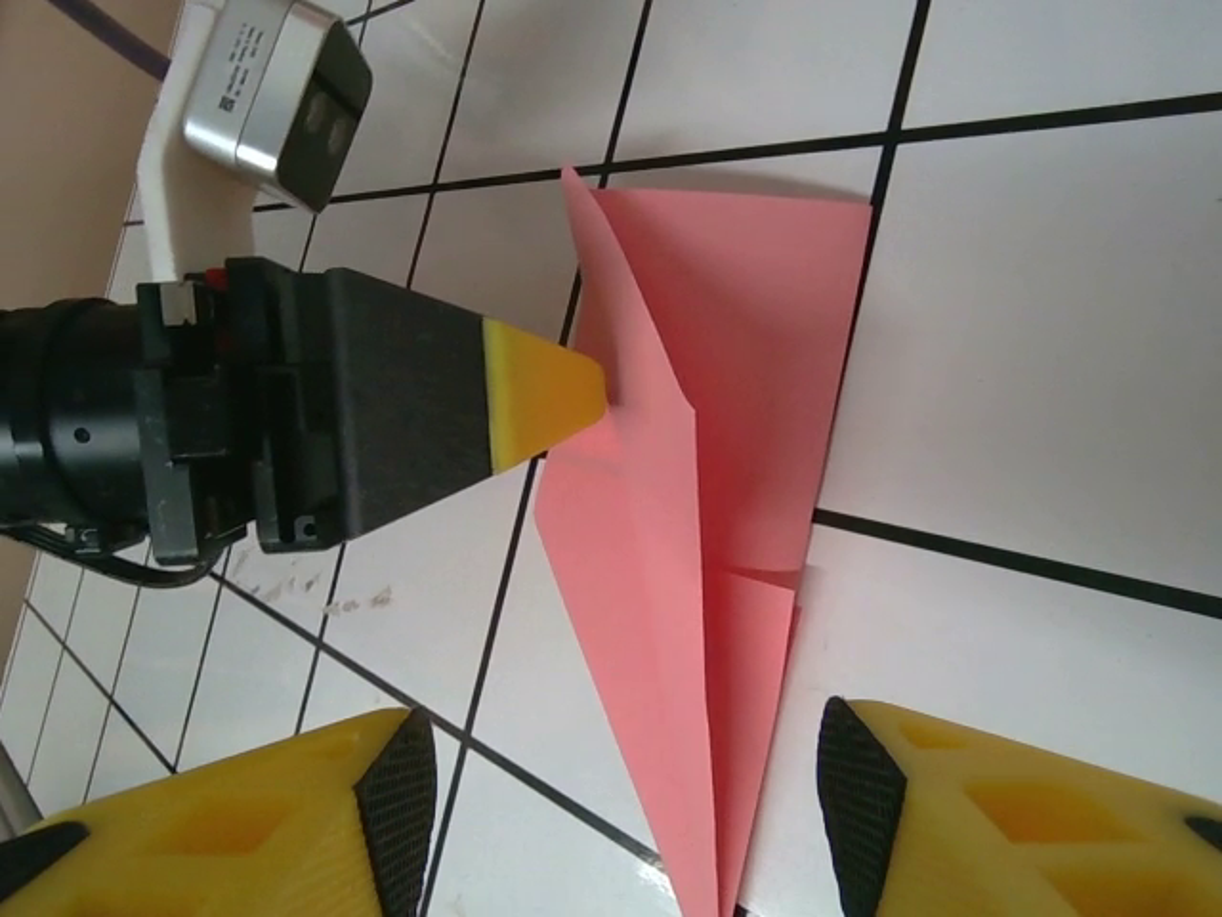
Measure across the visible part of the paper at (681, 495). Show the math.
Physical size ≈ 17.8 cm
Endpoints: (645, 815), (716, 194)
Size in pixels = √((716 − 645)² + (815 − 194)²) = 625 px
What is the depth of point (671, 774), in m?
0.20
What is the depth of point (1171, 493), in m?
0.15
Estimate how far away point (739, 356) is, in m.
0.21
